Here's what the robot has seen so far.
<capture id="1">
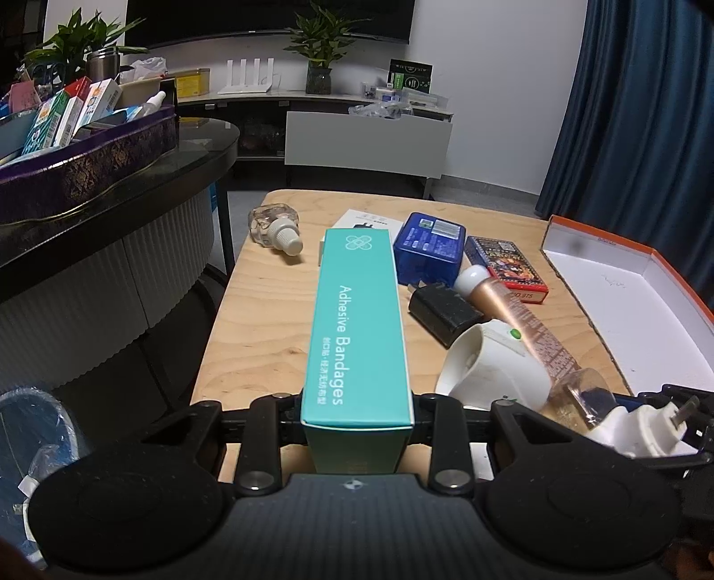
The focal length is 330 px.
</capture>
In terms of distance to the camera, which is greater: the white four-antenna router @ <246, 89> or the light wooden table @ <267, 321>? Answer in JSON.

{"result": "white four-antenna router"}

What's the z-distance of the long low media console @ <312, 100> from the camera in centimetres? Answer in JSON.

{"result_cm": 105.4}

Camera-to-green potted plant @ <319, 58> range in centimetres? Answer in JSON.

{"result_cm": 103.3}

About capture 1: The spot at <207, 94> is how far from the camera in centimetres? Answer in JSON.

{"result_cm": 110.3}

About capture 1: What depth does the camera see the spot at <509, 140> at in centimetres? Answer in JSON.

{"result_cm": 146.0}

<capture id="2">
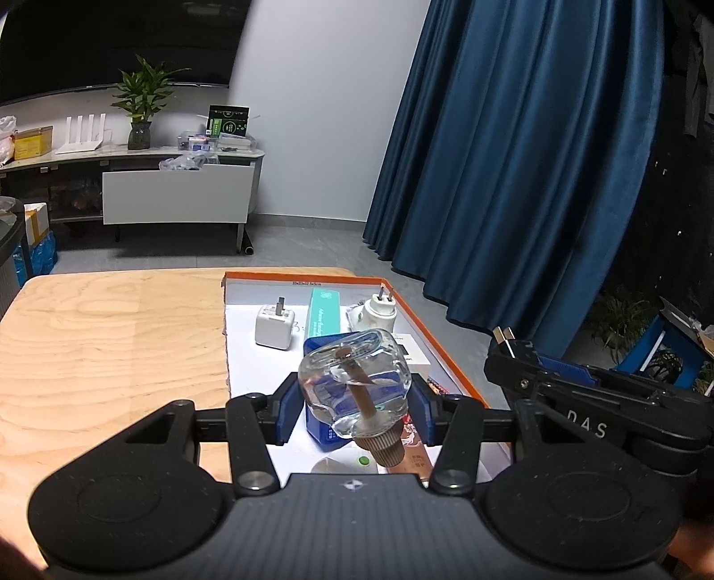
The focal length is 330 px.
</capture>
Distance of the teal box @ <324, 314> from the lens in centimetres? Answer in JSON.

{"result_cm": 32.8}

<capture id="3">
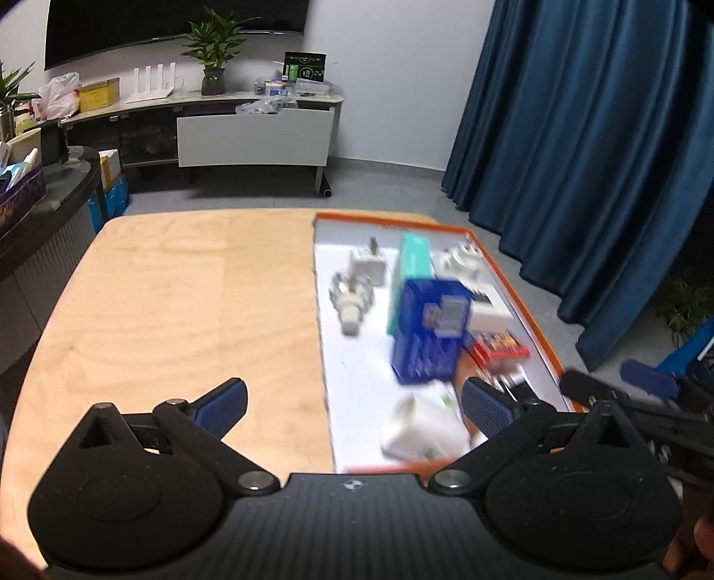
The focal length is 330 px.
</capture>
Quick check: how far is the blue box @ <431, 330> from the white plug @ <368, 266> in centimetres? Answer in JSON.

{"result_cm": 12.2}

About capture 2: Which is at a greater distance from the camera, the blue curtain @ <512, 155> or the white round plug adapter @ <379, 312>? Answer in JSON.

{"result": "blue curtain"}

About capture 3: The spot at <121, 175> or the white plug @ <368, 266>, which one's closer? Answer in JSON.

{"result": "white plug @ <368, 266>"}

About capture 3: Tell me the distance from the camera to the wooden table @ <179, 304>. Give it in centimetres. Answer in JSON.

{"result_cm": 31.9}

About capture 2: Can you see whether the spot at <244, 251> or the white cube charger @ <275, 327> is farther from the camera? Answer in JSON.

{"result": "spot at <244, 251>"}

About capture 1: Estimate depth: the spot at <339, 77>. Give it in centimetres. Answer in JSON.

{"result_cm": 127.8}

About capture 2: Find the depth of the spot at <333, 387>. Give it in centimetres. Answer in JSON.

{"result_cm": 13.1}

